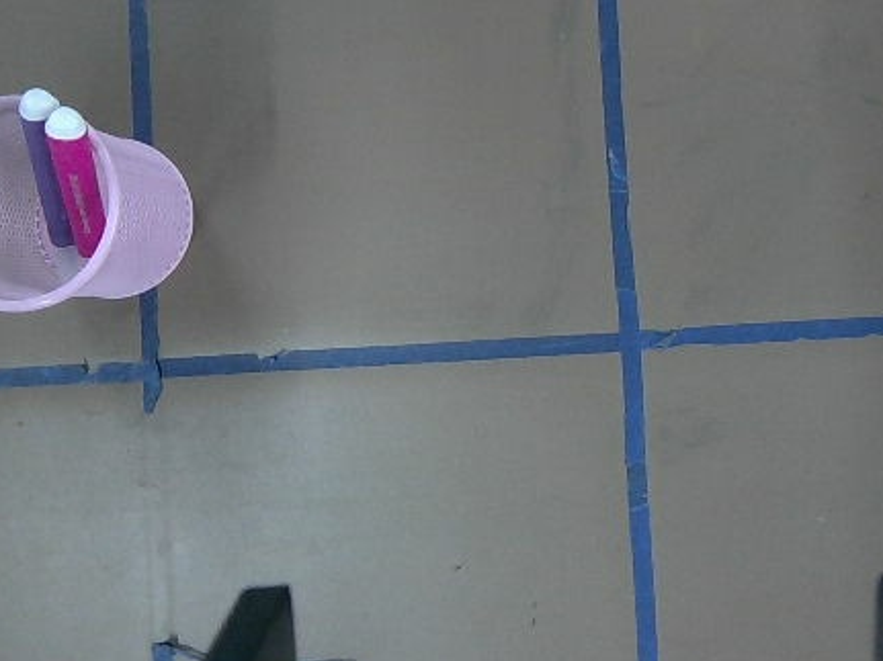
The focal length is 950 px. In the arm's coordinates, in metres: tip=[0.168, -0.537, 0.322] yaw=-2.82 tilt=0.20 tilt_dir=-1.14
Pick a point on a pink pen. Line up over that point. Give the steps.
Pink pen: at (64, 129)
Going straight down, the gripper lands at: (551, 429)
Gap right in the picture ≈ -0.194 m
Gap up in the picture ≈ 0.132 m
Picture right, in the arm's axes = (cos(yaw), sin(yaw)) = (cos(-2.82), sin(-2.82)) = (-0.949, -0.316)
Picture up, in the arm's axes = (-sin(yaw), cos(yaw)) = (0.316, -0.949)
Move = gap right · picture right + gap up · picture up = -0.194 · (-0.949, -0.316) + 0.132 · (0.316, -0.949) = (0.226, -0.064) m
New position = tip + move = (0.168, -0.537) + (0.226, -0.064) = (0.394, -0.601) m
Distance to move = √(0.226² + (-0.064)²) = 0.235 m
Lined up already (within 0.02 m)? 0.235 ≥ 0.02, so no
